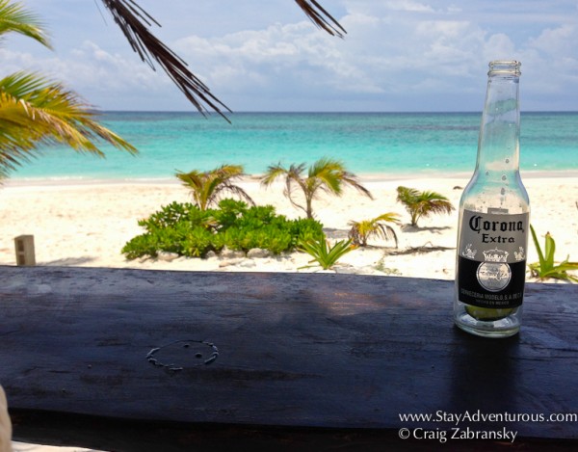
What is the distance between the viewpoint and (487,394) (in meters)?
0.72

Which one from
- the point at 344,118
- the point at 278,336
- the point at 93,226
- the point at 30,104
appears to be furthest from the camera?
the point at 344,118

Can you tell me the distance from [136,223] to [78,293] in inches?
243

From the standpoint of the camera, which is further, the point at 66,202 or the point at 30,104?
the point at 66,202

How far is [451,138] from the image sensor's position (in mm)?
31531

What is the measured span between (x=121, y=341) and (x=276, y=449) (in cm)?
33

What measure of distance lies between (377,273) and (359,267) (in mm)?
240

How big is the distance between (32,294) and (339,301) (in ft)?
1.96

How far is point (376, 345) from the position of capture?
864 millimetres

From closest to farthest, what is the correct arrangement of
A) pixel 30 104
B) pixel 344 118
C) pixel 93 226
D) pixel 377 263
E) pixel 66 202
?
pixel 30 104 < pixel 377 263 < pixel 93 226 < pixel 66 202 < pixel 344 118

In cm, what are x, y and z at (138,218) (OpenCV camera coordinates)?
(-203, -10, 758)

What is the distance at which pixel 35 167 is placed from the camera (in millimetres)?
17266

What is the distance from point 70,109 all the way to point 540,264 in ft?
11.0

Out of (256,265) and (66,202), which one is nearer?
(256,265)

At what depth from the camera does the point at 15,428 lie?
0.72 m

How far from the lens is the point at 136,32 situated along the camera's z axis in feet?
2.68

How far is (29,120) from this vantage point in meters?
3.53

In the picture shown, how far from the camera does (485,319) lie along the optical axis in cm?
91

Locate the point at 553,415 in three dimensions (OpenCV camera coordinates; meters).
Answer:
(0.32, 0.23, 0.68)

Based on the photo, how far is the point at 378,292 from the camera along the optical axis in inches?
43.4

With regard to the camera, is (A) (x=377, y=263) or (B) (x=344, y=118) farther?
(B) (x=344, y=118)

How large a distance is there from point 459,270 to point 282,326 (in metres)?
0.30

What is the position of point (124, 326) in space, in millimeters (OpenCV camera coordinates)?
(-275, 167, 939)
